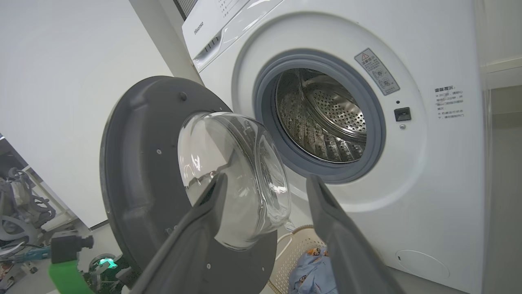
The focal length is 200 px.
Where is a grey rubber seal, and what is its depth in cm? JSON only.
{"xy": [336, 172], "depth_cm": 48.7}
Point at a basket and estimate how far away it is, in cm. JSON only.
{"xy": [305, 241], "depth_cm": 63.6}
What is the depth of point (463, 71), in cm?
22.2
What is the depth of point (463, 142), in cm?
25.9
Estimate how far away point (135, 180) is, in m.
0.225
